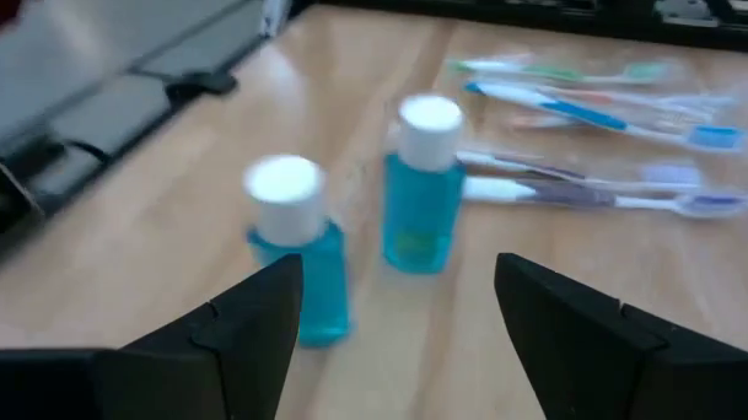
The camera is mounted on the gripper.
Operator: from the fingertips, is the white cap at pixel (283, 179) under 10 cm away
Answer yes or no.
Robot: Yes
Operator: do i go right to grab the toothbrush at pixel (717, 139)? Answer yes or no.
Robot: Yes
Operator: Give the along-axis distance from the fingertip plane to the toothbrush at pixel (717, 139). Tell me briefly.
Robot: Approximately 16 cm.
